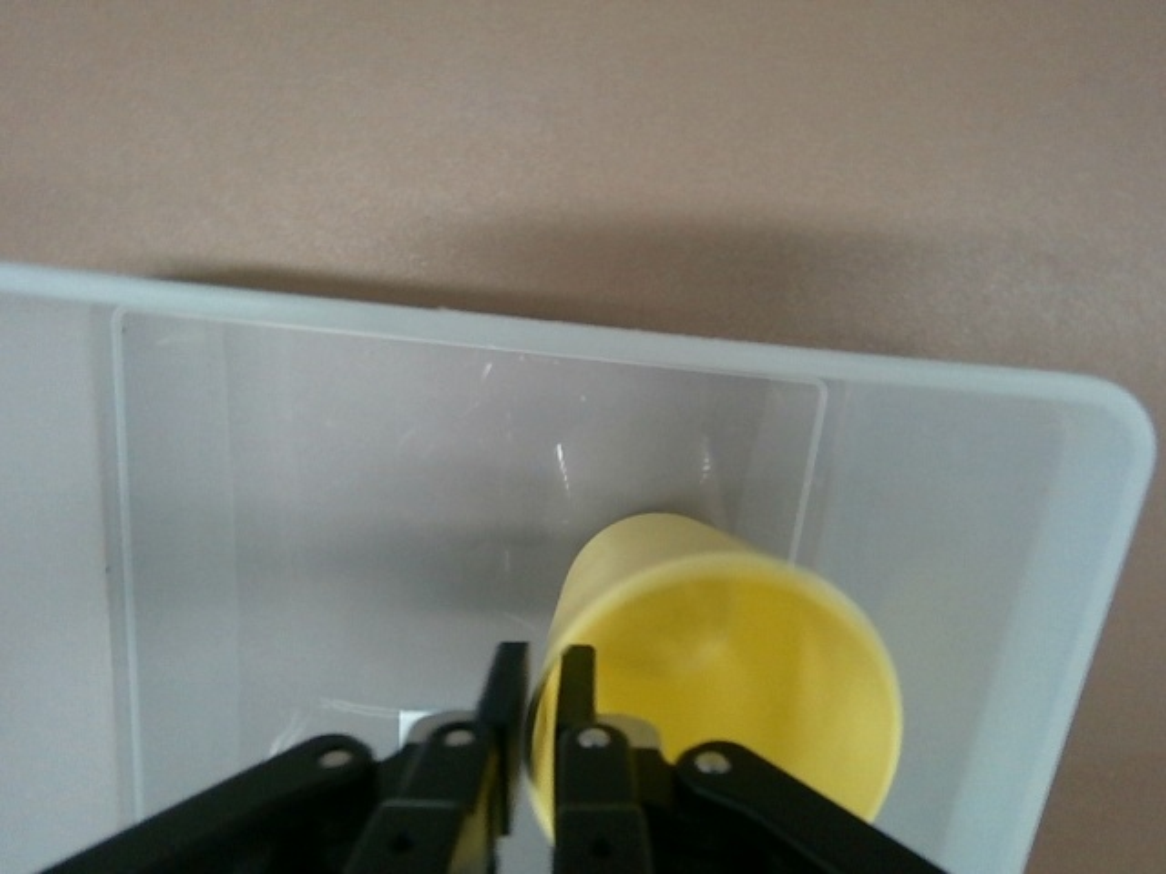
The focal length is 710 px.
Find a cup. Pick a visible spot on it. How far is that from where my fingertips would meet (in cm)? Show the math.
Where the fingertips would meet: pixel (544, 711), depth: about 16.4 cm
Cup: pixel (722, 641), depth: about 22.0 cm
Forward = object depth - fingertip depth = 22.0 - 16.4 = 5.6 cm
Right of the fingertips: about 5.2 cm
Down from the fingertips: about -0.1 cm
Distance = sqrt(forward^2 + right^2 + down^2) = sqrt(5.6^2 + 5.2^2 + (-0.1)^2) = 7.6 cm
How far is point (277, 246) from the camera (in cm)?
19.9
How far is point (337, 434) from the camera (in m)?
0.212
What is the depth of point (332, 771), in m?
0.106
